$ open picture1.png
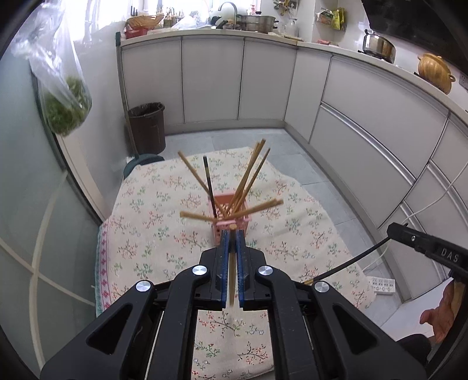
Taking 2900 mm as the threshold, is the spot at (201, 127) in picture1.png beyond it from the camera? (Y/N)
N
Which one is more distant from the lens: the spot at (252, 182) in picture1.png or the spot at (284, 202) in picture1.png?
the spot at (284, 202) in picture1.png
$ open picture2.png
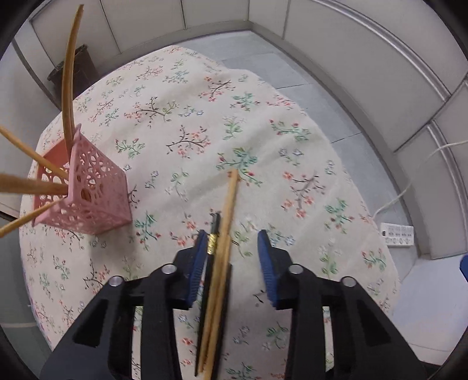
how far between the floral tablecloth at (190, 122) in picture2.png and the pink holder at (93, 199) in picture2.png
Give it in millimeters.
157 mm
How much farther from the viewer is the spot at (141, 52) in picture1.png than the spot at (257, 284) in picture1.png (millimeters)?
689 mm
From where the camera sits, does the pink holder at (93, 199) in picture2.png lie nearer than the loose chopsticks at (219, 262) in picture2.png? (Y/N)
Y
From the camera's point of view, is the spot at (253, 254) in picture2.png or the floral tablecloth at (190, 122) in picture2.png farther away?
the floral tablecloth at (190, 122) in picture2.png
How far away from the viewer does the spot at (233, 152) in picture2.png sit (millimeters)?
201 mm
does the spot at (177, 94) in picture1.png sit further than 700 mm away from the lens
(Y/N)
Y
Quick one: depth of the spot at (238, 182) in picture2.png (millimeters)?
195 mm
